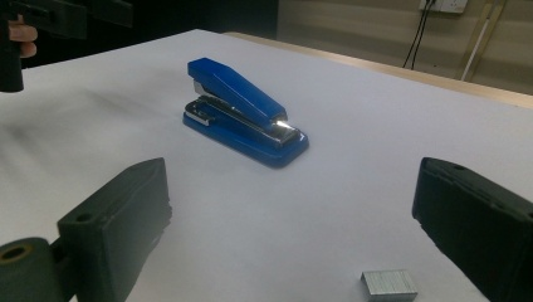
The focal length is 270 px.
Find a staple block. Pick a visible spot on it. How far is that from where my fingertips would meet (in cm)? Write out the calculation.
Where the fingertips would meet: pixel (287, 166), depth: about 11.2 cm
Staple block: pixel (389, 285), depth: about 13.9 cm
Ahead = object depth - fingertip depth = 13.9 - 11.2 = 2.7 cm
Right of the fingertips: about 5.4 cm
Down from the fingertips: about 6.2 cm
Straight-line distance = sqrt(ahead^2 + right^2 + down^2) = sqrt(2.7^2 + 5.4^2 + 6.2^2) = 8.7 cm
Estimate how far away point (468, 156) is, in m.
0.231
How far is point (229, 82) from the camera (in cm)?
24.4
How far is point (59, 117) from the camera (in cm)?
30.6
